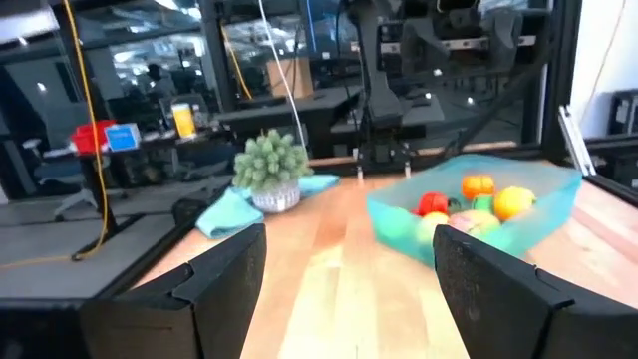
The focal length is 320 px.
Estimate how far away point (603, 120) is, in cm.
292.8
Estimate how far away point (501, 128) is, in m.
3.401
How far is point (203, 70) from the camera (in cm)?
343.7
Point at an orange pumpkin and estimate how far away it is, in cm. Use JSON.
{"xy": [477, 185], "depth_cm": 52.8}
